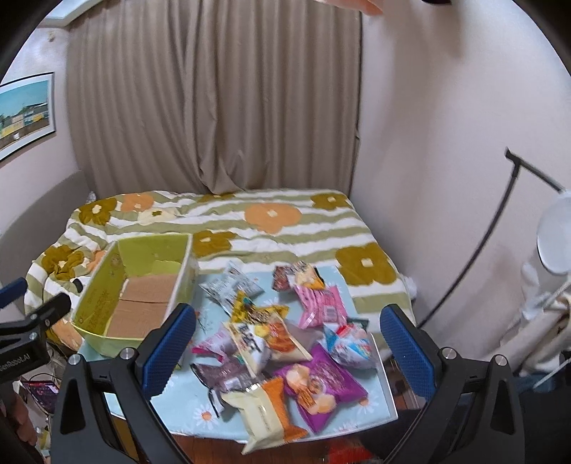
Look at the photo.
**Question:** Point (124, 206) — depth (millimeters)? Digits only.
**Answer:** 1074

**Question:** Under 200 mm from the camera, point (243, 373)? Yes or no?
**Answer:** No

**Question:** Please report the distance between the lens and point (353, 165). Measure in millimeters. Digits only.
**Answer:** 1380

**Question:** camera to point (292, 157) distance pls
Measure in millimeters. Digits only.
**Answer:** 1402

